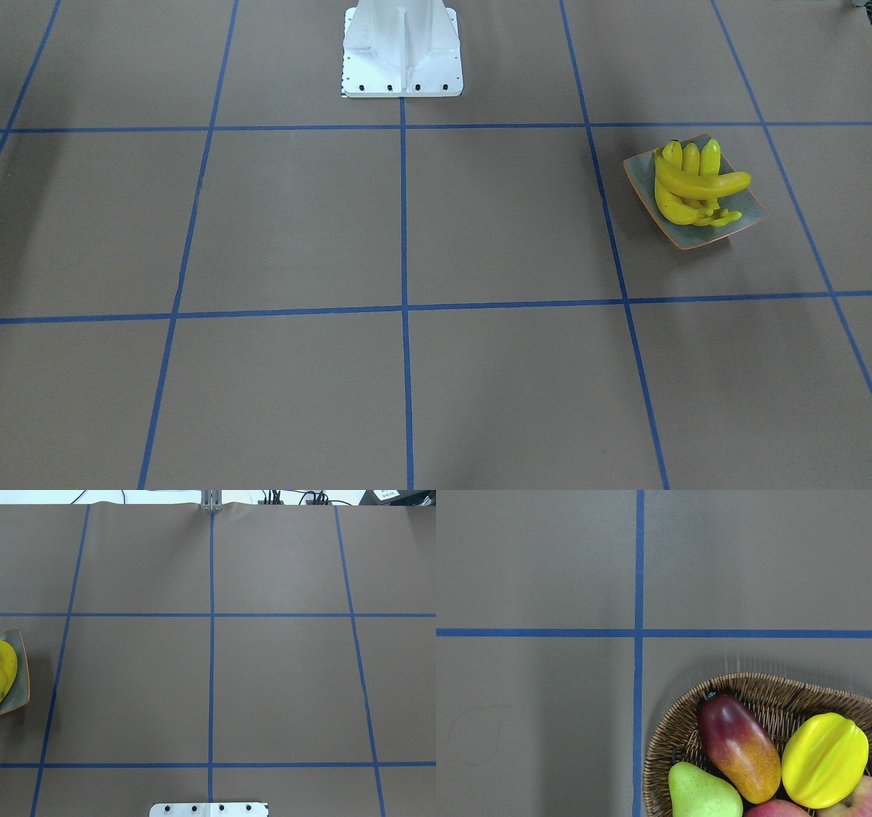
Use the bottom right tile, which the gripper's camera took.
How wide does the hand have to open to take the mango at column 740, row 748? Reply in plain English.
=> Looks like 6.2 cm.
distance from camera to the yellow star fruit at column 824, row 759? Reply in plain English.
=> The depth is 31.6 cm.
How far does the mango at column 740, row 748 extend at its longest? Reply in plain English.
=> Approximately 11.6 cm.
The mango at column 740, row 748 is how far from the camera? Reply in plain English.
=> About 31.6 cm from the camera.
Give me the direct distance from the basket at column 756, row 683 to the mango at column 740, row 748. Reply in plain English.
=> Close to 7.7 cm.
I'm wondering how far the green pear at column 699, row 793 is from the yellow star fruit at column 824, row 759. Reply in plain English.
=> Close to 13.1 cm.
